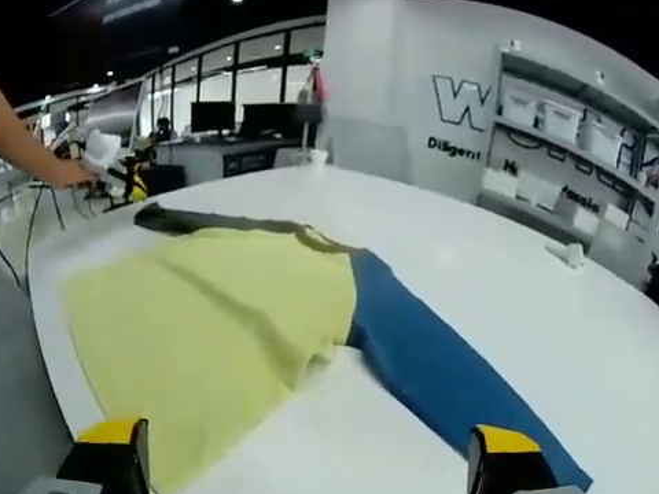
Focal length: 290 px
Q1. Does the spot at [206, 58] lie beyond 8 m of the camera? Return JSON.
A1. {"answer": false}

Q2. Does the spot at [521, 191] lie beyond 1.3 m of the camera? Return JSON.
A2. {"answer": true}

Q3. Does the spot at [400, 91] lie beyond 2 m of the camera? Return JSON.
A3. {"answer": true}

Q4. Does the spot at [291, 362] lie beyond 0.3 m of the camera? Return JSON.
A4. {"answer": false}

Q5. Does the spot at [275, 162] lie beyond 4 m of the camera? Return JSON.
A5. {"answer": false}

